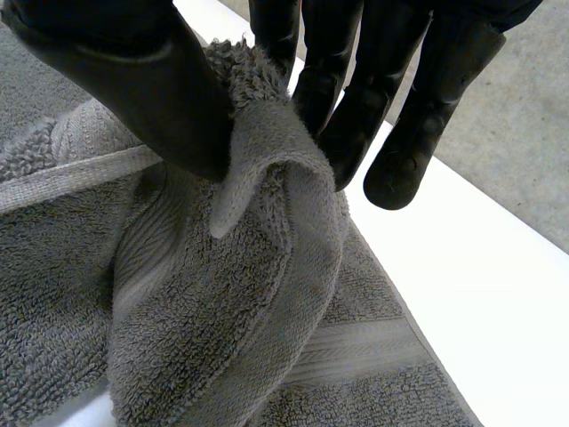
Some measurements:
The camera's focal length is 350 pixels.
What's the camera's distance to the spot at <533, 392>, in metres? about 0.331 metres
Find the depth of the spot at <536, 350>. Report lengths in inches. about 14.6 inches
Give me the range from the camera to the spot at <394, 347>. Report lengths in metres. about 0.221 metres
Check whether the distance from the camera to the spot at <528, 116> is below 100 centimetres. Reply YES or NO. YES
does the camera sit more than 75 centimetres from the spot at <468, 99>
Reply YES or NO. NO
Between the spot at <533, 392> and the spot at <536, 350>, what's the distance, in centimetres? about 5.7 centimetres
